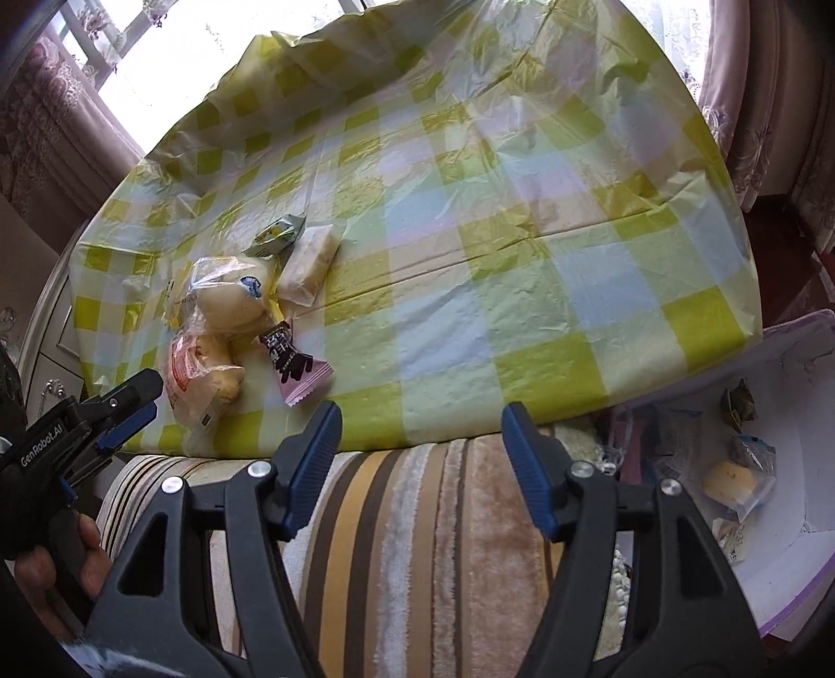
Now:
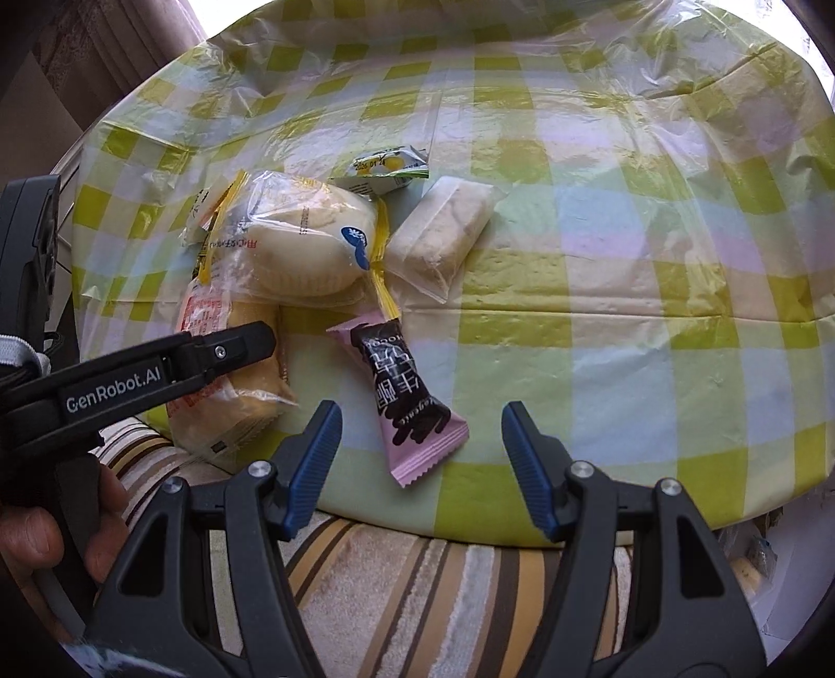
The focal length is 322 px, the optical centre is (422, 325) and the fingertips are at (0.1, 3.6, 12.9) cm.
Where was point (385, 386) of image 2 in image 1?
[274, 354]
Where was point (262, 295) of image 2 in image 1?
[213, 330]
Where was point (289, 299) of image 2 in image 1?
[228, 330]
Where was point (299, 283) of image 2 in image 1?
[228, 317]
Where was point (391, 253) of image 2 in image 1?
[280, 286]
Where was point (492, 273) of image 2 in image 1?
[342, 278]
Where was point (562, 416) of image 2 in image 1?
[391, 350]
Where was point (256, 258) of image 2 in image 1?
[203, 309]
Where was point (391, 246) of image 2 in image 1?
[279, 282]
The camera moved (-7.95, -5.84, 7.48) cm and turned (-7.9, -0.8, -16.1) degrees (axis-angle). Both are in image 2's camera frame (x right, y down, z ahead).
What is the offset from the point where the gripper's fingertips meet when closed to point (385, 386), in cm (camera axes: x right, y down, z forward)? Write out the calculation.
Same point in image 1: (274, 354)
Lens distortion: small
Without the rotation = (274, 354) rotated by (7.9, 0.8, 16.1) degrees = (282, 269)
Shift in y = 269 - 386 = -117 px
Pixels from centre = 269 - 325 = -56 px
Depth = (focal length × move down - pixels from centre × move ahead) / shift = (322 × (-5.84) - (-56) × 7.48) / (-117) = (-1880.48 - (-418.88)) / (-117) = -1461.6 / (-117) = 12.5 cm
Right of the camera = (x - centre x) × depth / focal length = (385 - 422) × 12.5 / 322 = -1.4 cm
Down from the camera = (y - centre y) × depth / focal length = (386 - 325) × 12.5 / 322 = 2.4 cm
From the fingertips = (right, down, depth) - fingertips = (-1.4, 2.4, 12.5) - (0.1, 3.6, 12.9) = (-1.5, -1.2, -0.4) cm
Would closing now pinch that exact spot? maybe
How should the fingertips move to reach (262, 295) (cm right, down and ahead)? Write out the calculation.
Same point in image 1: (213, 330)
Lens distortion: too large to triangulate
Estimated depth ≈ 14.9 cm
Right of the camera ≈ -8.1 cm
Down from the camera ≈ -1.5 cm
From the fingertips = (right, down, depth) - fingertips = (-8.1, -1.5, 14.9) - (0.1, 3.6, 12.9) = (-8.2, -5.1, 2.0) cm
Would closing now pinch that exact spot? no
